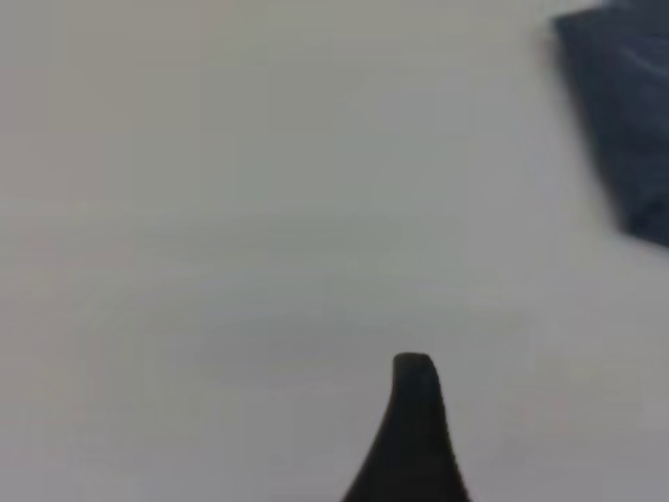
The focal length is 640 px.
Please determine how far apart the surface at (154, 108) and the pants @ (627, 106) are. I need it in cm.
around 38.8 cm
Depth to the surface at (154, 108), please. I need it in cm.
around 53.1 cm
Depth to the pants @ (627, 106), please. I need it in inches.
around 20.8 in
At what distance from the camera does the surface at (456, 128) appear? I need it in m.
around 0.535 m
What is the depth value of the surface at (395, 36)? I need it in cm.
around 58.6 cm
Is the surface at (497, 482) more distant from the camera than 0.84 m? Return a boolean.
false
